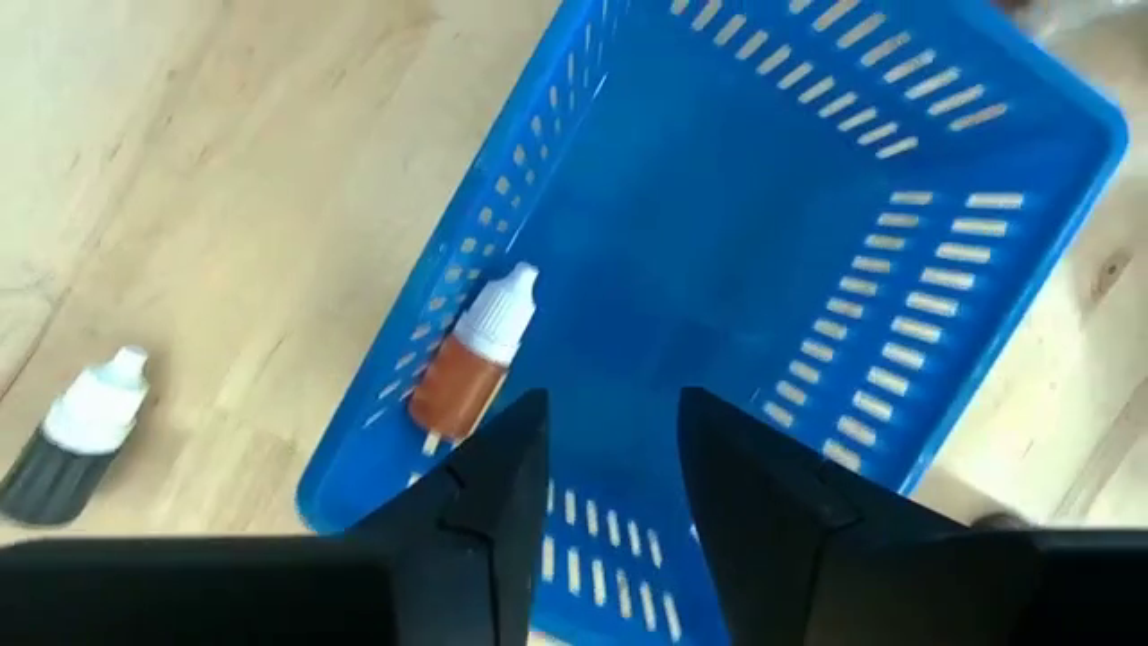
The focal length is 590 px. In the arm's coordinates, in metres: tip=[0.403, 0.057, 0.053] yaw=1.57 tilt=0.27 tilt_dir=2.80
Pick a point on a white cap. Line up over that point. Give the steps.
White cap: pixel (497, 314)
Spot straight below the gripper: (587, 360)
Error right in the picture ≈ -0.025 m
Error up in the picture ≈ 0.015 m
Picture right, in the arm's axes = (cos(yaw), sin(yaw)) = (cos(1.57), sin(1.57)) = (0.001, 1.000)
Picture up, in the arm's axes = (-sin(yaw), cos(yaw)) = (-1.000, 0.001)
Move = error right × picture right + error up × picture up = -0.025 × (0.001, 1.000) + 0.015 × (-1.000, 0.001) = (-0.015, -0.025) m
Target = tip + move = (0.403, 0.057) + (-0.015, -0.025) = (0.388, 0.032) m
Distance to move = √((-0.015)² + (-0.025)²) = 0.029 m
Lined up to begin with (within 0.02 m)? 0.029 ≥ 0.02, so no
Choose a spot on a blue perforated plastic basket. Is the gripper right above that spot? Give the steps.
Blue perforated plastic basket: pixel (933, 234)
Spot straight below the gripper: (587, 360)
Error right in the picture ≈ 0.088 m
Error up in the picture ≈ 0.036 m
Picture right, in the arm's axes = (cos(yaw), sin(yaw)) = (cos(1.57), sin(1.57)) = (0.001, 1.000)
Picture up, in the arm's axes = (-sin(yaw), cos(yaw)) = (-1.000, 0.001)
Move = error right × picture right + error up × picture up = 0.088 × (0.001, 1.000) + 0.036 × (-1.000, 0.001) = (-0.036, 0.088) m
Target = tip + move = (0.403, 0.057) + (-0.036, 0.088) = (0.367, 0.145) m
Distance to move = √((-0.036)² + 0.088²) = 0.095 m
Lined up (within 0.02 m)? 0.095 ≥ 0.02, so no
